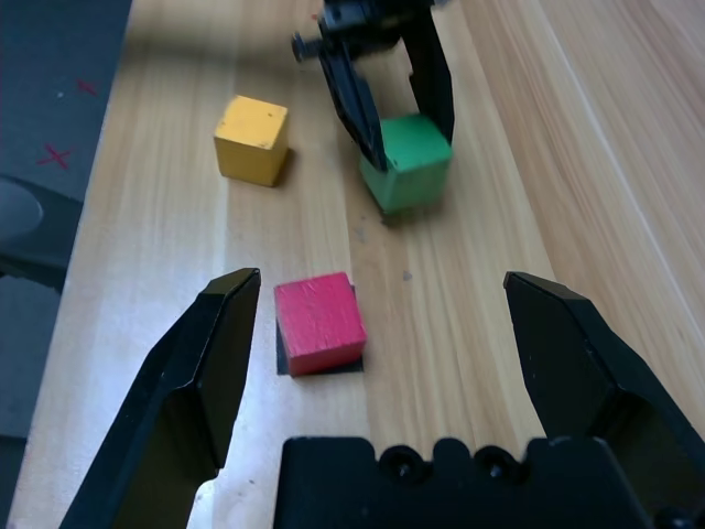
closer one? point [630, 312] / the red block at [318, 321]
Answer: the red block at [318, 321]
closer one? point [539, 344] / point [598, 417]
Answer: point [598, 417]
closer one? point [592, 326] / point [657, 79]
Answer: point [592, 326]
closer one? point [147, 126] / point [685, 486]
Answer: point [685, 486]
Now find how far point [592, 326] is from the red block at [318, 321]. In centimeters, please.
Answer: 15 centimeters
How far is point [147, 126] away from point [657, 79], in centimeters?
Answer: 46 centimeters
